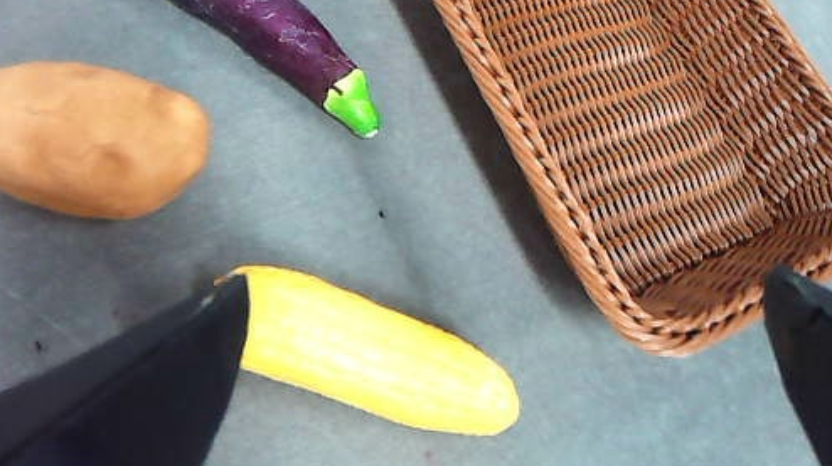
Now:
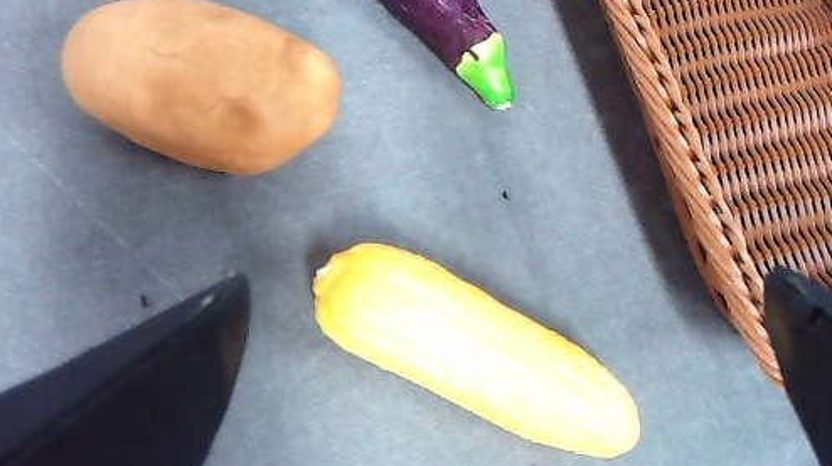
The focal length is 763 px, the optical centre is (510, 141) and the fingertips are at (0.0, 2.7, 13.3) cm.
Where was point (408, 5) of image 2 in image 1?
[271, 52]
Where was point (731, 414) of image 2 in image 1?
[607, 384]
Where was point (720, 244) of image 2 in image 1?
[568, 227]
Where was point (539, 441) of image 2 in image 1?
[429, 428]
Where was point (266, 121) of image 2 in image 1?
[139, 163]
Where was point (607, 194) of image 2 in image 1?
[476, 203]
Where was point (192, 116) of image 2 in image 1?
[68, 165]
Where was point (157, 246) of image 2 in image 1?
[48, 295]
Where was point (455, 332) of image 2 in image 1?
[335, 332]
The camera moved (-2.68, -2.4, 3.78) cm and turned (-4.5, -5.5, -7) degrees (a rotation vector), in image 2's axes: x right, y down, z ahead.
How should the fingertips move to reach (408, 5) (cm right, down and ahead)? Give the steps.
Same point in image 1: (271, 52)
Lens distortion: small
With the camera's turn undone = (271, 52) rotated by (4.5, 5.5, 7) degrees = (363, -30)
Disparity in x = 363 − 408 = -45 px
Pixels from centre = 363 − 510 = -147 px
Depth = (focal length × move right − pixels from centre × move ahead) / disparity = (763 × (-2.68) − (-147) × 3.78) / (-45) = (-2044.84 − (-555.66)) / (-45) = -1489.18 / (-45) = 33.1 cm
Right of the camera = (x − centre x) × depth / focal length = (408 − 510) × 33.1 / 763 = -4.4 cm
Down from the camera = (y − centre y) × depth / focal length = (5 − 141) × 33.1 / 763 = -5.9 cm
From the fingertips = (right, down, depth) − fingertips = (-4.4, -5.9, 33.1) − (0.0, 2.7, 13.3) = (-4.4, -8.6, 19.8) cm
Would closing now pinch that exact spot? no
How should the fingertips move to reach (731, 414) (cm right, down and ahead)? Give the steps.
Same point in image 1: (607, 384)
Lens distortion: small
With the camera's turn undone = (607, 384) rotated by (4.5, 5.5, 7) degrees = (653, 337)
Disparity in x = 653 − 731 = -78 px
Pixels from centre = 653 − 510 = 143 px
Depth = (focal length × move right − pixels from centre × move ahead) / disparity = (763 × (-2.68) − 143 × 3.78) / (-78) = (-2044.84 − 540.54) / (-78) = -2585.38 / (-78) = 33.1 cm
Right of the camera = (x − centre x) × depth / focal length = (731 − 510) × 33.1 / 763 = 9.6 cm
Down from the camera = (y − centre y) × depth / focal length = (414 − 141) × 33.1 / 763 = 11.8 cm
From the fingertips = (right, down, depth) − fingertips = (9.6, 11.8, 33.1) − (0.0, 2.7, 13.3) = (9.6, 9.1, 19.8) cm
Would closing now pinch that exact spot? no
